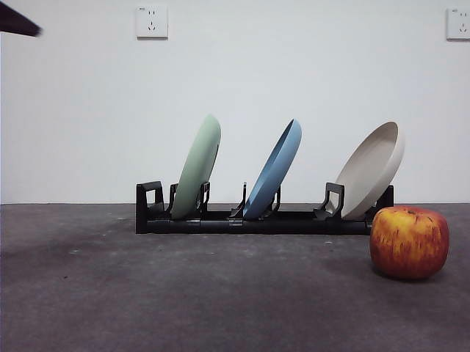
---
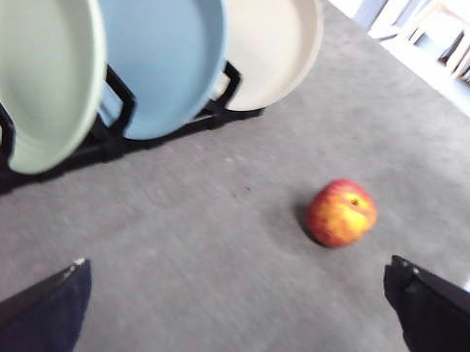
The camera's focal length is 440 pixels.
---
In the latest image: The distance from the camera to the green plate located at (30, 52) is 408 millimeters.
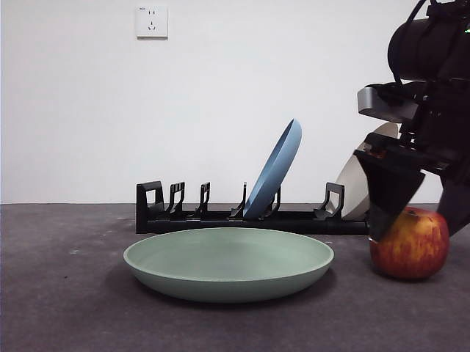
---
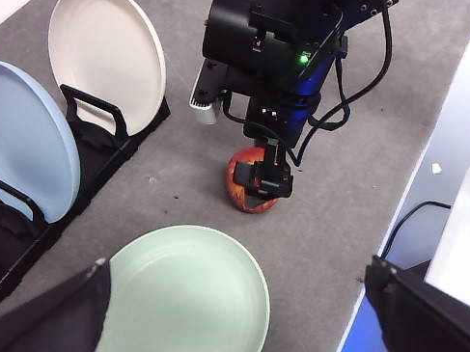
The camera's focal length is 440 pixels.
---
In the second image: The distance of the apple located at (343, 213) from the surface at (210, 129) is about 207 millimeters.
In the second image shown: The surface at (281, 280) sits 455 millimeters from the camera.
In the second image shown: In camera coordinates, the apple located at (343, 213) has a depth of 470 millimeters.
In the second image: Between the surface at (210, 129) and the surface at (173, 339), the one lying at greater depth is the surface at (210, 129).
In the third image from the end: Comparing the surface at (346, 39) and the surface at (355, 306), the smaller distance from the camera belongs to the surface at (355, 306).
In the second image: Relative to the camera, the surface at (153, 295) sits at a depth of 391 millimeters.
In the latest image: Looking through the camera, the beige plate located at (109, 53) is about 602 millimeters away.
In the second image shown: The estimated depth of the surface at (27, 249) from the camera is 379 millimeters.
